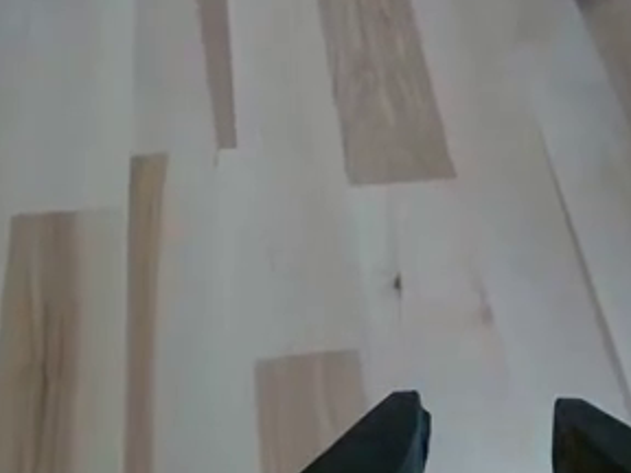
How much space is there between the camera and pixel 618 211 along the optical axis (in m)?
0.29

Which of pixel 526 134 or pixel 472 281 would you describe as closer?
pixel 472 281

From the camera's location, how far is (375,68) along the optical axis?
1.126ft

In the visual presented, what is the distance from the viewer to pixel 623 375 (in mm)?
247

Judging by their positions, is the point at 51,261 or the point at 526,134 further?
the point at 526,134

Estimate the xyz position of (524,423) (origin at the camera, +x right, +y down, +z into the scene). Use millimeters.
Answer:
(73, 65, 238)

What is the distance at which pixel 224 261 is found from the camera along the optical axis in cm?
28.2

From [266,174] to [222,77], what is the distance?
0.06 m

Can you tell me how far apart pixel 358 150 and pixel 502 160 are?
6.3 cm

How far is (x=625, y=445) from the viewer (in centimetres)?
8.0

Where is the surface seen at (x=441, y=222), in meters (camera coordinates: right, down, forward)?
(0.052, -0.006, 0.290)

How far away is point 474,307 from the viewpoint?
0.27 meters

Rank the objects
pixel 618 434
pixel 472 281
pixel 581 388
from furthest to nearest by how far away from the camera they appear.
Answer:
pixel 472 281, pixel 581 388, pixel 618 434

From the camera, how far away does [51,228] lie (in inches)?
11.55

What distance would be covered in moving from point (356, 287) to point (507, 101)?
123 millimetres

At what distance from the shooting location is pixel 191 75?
1.123ft

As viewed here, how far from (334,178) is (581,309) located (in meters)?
0.12

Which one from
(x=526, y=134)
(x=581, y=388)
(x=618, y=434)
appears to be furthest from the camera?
(x=526, y=134)

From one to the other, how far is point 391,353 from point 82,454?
0.354 feet

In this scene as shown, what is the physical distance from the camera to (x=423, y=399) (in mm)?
245

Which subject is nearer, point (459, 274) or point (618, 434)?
point (618, 434)

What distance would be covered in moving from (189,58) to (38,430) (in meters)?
0.18

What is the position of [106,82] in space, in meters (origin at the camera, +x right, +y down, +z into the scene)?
(-0.090, -0.067, 0.340)
